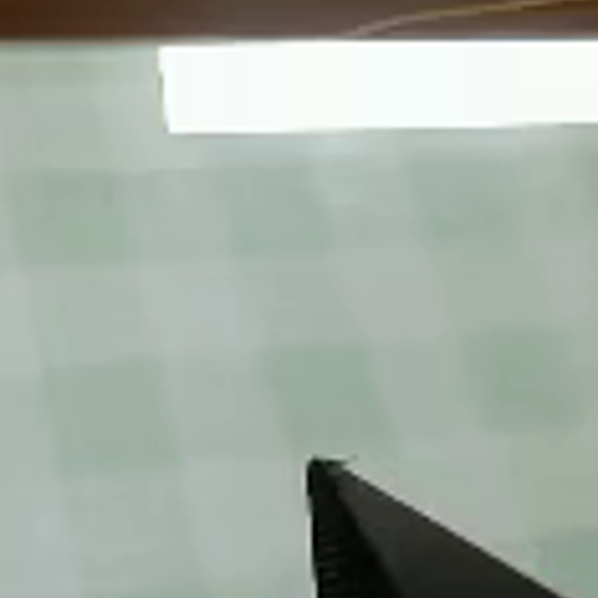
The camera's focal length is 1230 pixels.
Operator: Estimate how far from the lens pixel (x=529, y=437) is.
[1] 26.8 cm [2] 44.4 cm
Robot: 2
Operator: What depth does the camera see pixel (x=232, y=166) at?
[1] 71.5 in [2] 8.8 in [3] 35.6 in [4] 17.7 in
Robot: 4
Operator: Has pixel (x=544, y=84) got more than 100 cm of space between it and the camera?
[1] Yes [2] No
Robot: 2
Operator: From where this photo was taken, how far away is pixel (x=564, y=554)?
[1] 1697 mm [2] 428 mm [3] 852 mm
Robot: 2
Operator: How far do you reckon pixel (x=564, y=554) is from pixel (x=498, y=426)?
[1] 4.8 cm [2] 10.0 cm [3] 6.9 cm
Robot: 1
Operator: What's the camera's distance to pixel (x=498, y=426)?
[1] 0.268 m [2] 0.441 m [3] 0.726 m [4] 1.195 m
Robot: 2
